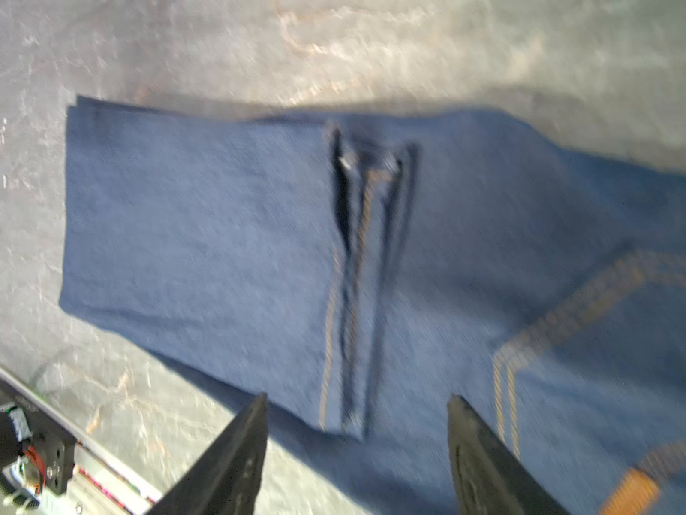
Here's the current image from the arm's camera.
If the image gets a direction arrow showing which way the gripper must move to reach the orange strip seen at (636, 494), does it point left or right?
Answer: Right
Counting items across the picture from one side, which side, right or left, should you count from for the denim seen at (361, 265) to be counted after the orange strip seen at (636, 494)?
Answer: Right
